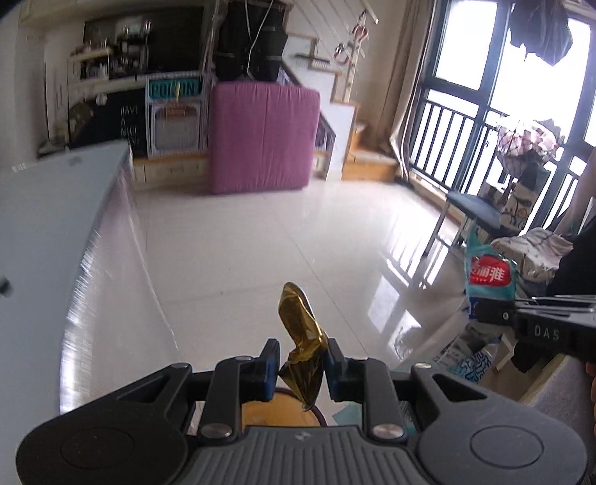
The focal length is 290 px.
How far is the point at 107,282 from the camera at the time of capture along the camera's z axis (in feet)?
0.832

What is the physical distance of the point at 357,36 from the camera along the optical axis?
1.780 m

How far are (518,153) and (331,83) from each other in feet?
4.563

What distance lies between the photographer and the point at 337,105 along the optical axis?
208.7cm

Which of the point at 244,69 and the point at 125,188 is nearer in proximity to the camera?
the point at 125,188

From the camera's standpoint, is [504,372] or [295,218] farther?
[295,218]

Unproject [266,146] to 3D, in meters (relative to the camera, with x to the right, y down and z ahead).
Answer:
(-0.206, -0.639, 1.857)

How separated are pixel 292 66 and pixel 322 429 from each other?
2140 millimetres

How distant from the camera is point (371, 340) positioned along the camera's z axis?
1.111 metres

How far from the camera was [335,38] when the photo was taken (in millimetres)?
1748

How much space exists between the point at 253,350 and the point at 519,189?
141.5 cm

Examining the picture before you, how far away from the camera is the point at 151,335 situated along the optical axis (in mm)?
407

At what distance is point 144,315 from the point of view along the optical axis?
401 millimetres

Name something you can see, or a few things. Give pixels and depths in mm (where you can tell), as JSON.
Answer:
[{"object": "pale blue desk", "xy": [37, 212]}, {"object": "glossy white tiled floor", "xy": [263, 243], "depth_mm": 1559}, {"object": "crumpled gold foil wrapper", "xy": [303, 344]}]

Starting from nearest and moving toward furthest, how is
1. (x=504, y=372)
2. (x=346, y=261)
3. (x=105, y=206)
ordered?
(x=105, y=206), (x=504, y=372), (x=346, y=261)

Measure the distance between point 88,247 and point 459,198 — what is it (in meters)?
1.735

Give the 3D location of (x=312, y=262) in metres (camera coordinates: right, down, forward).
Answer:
(0.071, 0.101, 1.477)

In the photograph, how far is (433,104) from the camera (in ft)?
7.724
